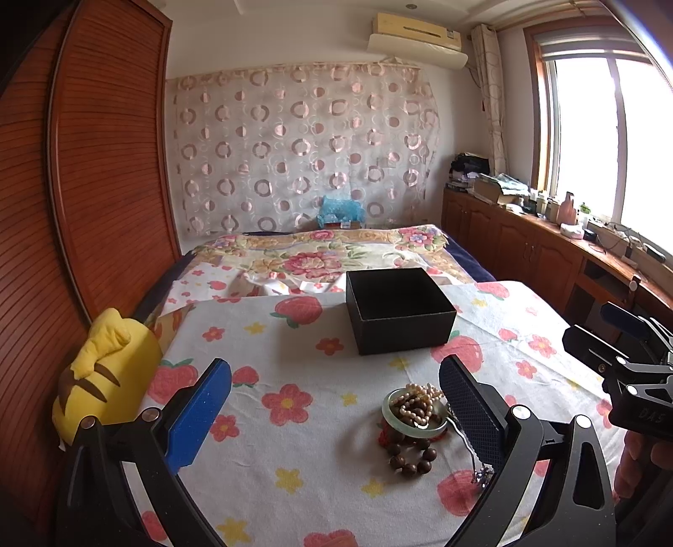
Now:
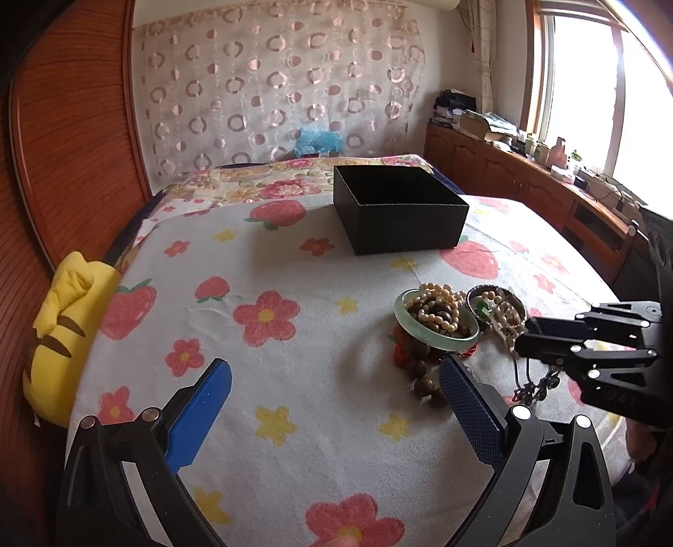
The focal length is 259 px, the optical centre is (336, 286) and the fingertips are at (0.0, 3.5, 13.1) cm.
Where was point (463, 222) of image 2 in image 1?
[451, 324]
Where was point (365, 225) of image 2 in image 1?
[367, 335]
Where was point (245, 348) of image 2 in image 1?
[271, 426]
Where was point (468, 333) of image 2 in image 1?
[440, 422]
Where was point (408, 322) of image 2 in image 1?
[389, 416]
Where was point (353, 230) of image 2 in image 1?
[359, 334]
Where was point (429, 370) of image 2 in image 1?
[403, 450]
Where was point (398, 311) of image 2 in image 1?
[384, 407]
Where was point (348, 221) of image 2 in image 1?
[356, 325]
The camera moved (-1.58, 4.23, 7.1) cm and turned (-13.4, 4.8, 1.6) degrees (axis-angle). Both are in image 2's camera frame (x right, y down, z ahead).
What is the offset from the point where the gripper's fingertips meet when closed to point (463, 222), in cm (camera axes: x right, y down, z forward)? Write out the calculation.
In image 1: (451, 324)
Lens distortion: too large to triangulate
Estimated depth ~ 25.8 cm
Right of the camera ~ 14.2 cm
Down from the camera ~ -7.1 cm
From the fingertips = (right, down, depth) - fingertips = (14.2, -7.1, 25.8) - (0.0, 3.5, 13.1) = (14.2, -10.6, 12.7) cm
Between the fingers? no
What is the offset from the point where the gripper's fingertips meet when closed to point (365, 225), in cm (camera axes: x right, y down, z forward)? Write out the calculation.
In image 1: (367, 335)
Lens distortion: small
Without the rotation = (367, 335) rotated by (13.4, -4.8, -1.6) degrees = (345, 273)
Shift in y = 273 - 225 = 48 px
Pixels from centre = 273 - 286 = -13 px
Depth = (focal length * move down - pixels from centre * move ahead) / shift = (259 * 4.23 - (-13) * 7.1) / 48 = (1095.57 - (-92.3)) / 48 = 1187.87 / 48 = 24.7 cm
Right of the camera = (x - centre x) * depth / focal length = (365 - 336) * 24.7 / 259 = 2.8 cm
Down from the camera = (y - centre y) * depth / focal length = (225 - 286) * 24.7 / 259 = -5.8 cm
From the fingertips = (right, down, depth) - fingertips = (2.8, -5.8, 24.7) - (0.0, 3.5, 13.1) = (2.8, -9.3, 11.6) cm
Between the fingers? no
